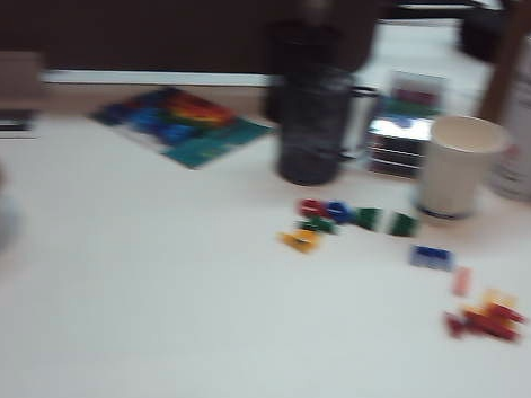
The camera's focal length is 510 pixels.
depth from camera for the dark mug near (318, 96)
46.0 centimetres
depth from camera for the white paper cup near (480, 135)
46.8 centimetres
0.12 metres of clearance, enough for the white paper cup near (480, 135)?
yes
